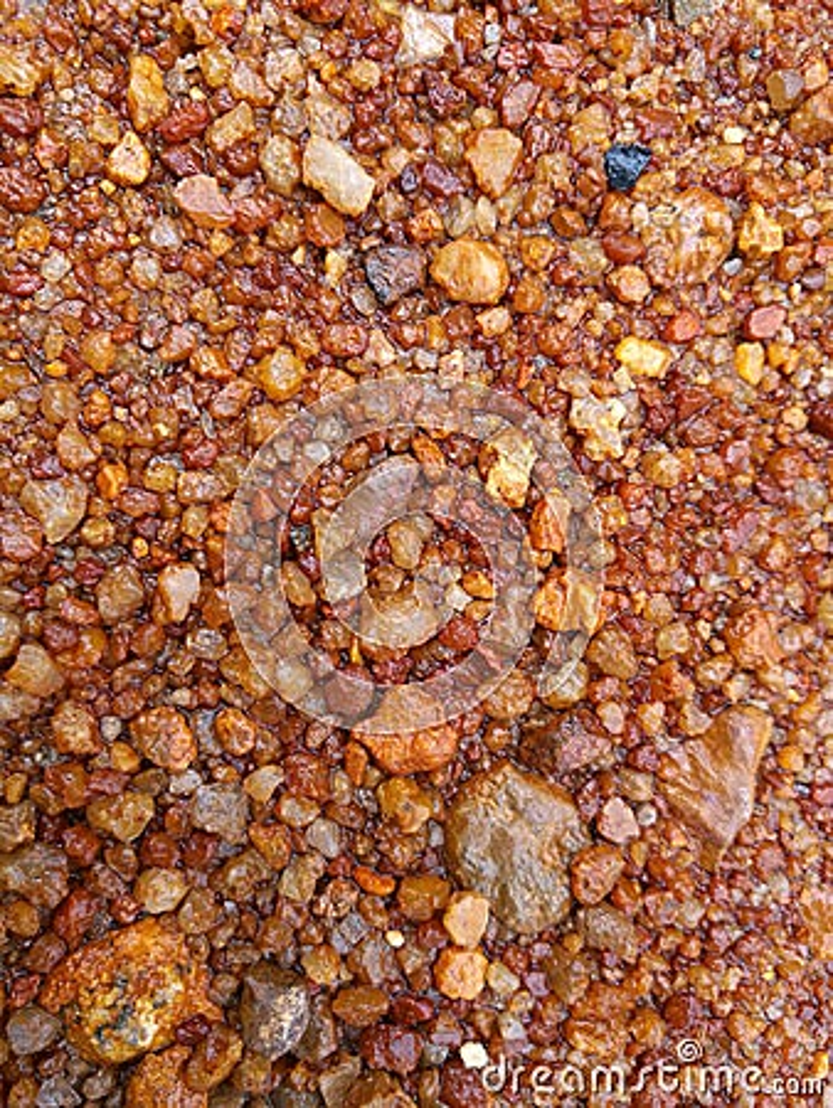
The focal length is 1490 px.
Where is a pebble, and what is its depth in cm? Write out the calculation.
Position in the image: (129, 993)
Edge pixels: (52, 1013), (203, 966)
Apparent span = √((203 - 52)² + (1013 - 966)²) = 158 px
Actual span ≈ 2.0 cm
Depth = focal length · actual span / apparent span = 1490 · 2.0 / 158 = 18.9 cm
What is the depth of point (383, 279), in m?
0.201
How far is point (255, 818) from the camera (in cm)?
19.6
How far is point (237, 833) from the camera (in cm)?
19.5
